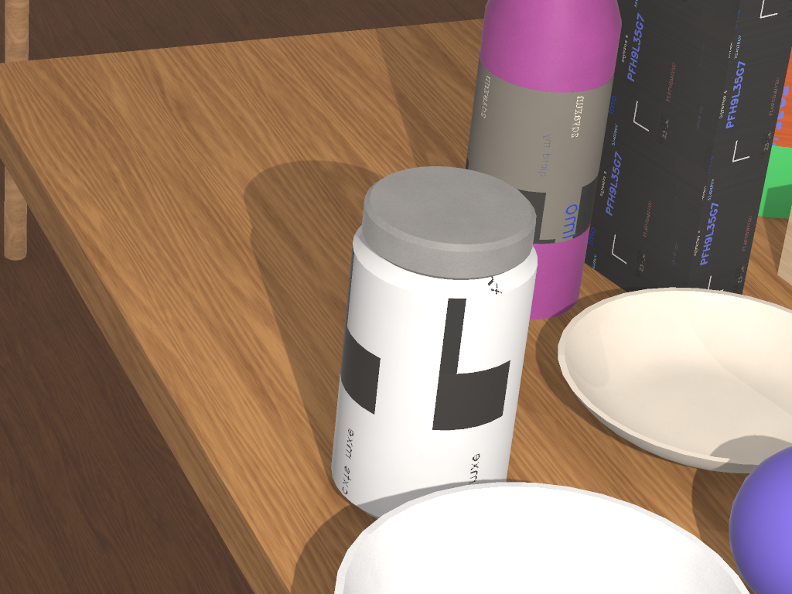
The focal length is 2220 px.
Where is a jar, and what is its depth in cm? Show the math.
Pixel: (433, 336)
Opposite edges: (421, 496), (453, 167)
Span in the image = √((453 − 421)² + (496 − 167)²) = 331 px
Real span ≈ 12.7 cm
Distance from the camera = focal length × real span ÷ span in the image = 2220 × 12.7 ÷ 331 = 85.2 cm
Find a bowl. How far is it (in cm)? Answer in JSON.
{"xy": [686, 373], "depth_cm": 97.7}
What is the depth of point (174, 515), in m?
2.39
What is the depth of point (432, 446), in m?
0.84
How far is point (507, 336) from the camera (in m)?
0.83
